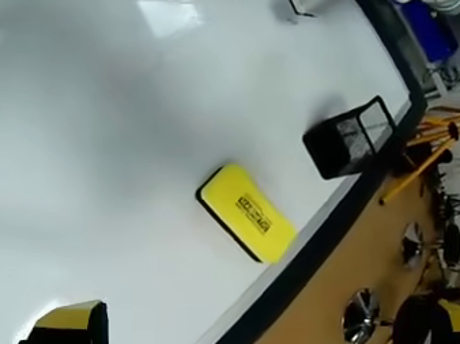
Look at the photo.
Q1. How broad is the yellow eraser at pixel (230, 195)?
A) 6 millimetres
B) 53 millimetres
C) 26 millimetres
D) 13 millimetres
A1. B

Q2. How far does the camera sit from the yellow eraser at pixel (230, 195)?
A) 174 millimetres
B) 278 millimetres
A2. B

